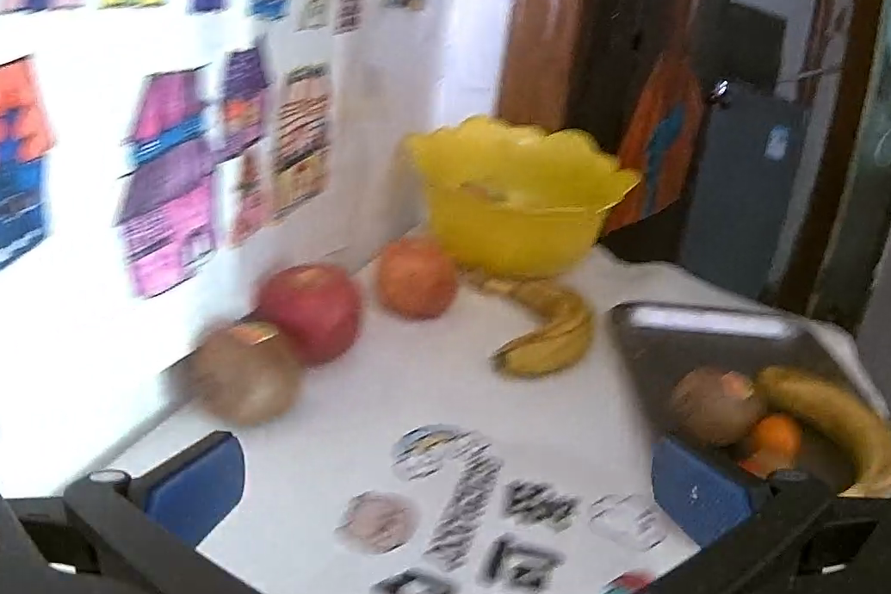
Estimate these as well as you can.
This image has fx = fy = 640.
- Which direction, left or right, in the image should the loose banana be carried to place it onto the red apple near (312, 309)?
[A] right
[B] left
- B
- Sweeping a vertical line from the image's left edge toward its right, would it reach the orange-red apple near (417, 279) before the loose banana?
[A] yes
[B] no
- A
